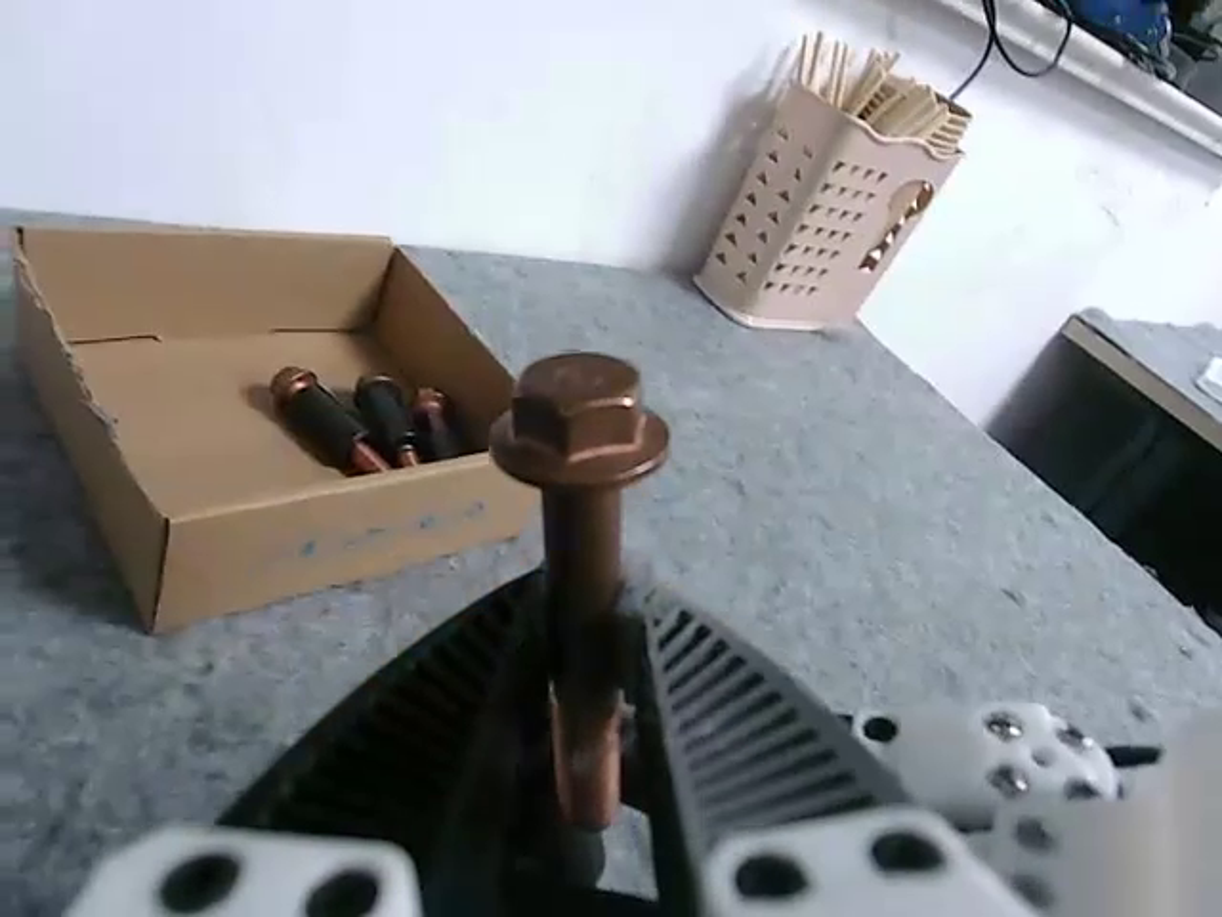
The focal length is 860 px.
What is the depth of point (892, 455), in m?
0.561
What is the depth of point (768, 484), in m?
0.471
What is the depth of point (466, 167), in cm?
51.6
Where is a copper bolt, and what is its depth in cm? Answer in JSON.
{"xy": [575, 438], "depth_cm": 9.8}
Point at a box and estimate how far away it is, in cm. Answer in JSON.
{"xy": [155, 333], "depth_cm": 36.1}
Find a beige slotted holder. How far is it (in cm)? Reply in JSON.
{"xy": [833, 195], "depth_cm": 58.8}
